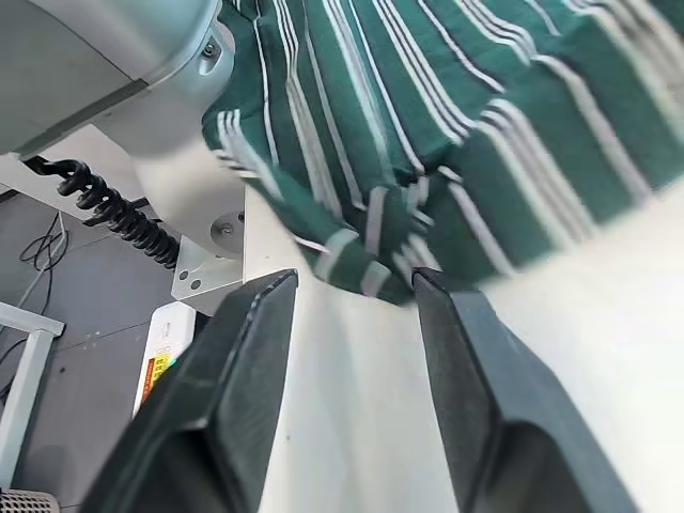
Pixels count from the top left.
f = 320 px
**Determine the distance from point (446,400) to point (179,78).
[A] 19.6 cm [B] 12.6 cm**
A

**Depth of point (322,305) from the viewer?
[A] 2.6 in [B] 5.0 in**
B

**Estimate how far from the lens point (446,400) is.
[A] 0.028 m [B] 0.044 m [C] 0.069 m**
C

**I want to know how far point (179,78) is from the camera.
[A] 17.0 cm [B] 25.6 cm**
A

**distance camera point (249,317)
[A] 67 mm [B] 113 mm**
A

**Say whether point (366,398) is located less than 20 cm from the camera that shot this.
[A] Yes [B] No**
A

